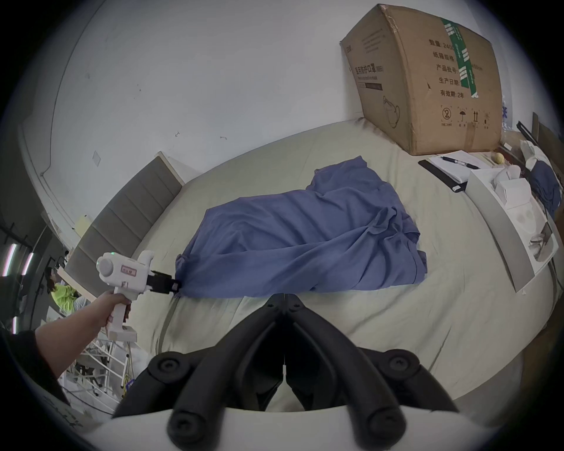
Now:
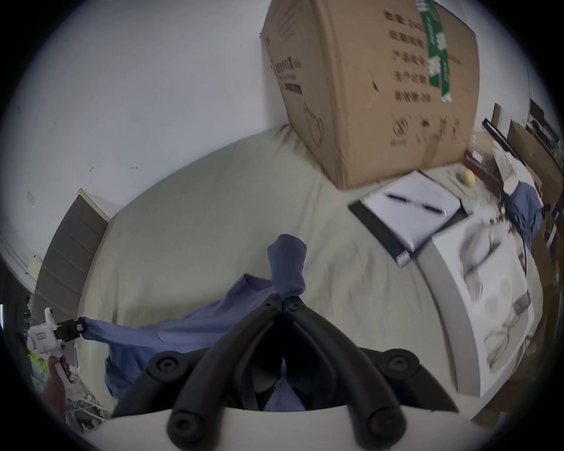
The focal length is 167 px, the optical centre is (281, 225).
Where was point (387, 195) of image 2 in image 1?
[442, 157]
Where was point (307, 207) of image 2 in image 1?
[391, 160]
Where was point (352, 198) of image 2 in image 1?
[420, 159]
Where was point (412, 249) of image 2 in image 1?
[462, 183]
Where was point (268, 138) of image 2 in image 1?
[350, 124]
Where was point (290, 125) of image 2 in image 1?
[365, 118]
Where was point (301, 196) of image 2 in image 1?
[386, 155]
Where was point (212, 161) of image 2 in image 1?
[302, 138]
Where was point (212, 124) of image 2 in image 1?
[300, 110]
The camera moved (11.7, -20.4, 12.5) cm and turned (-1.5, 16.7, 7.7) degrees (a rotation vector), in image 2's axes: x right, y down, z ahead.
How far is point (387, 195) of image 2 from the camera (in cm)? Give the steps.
Same point in image 1: (442, 157)
Lens distortion: too large to triangulate
Depth by eye ≈ 30.6 cm
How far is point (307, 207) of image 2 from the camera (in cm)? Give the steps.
Same point in image 1: (391, 160)
Lens distortion: too large to triangulate
Depth by eye ≈ 35.6 cm
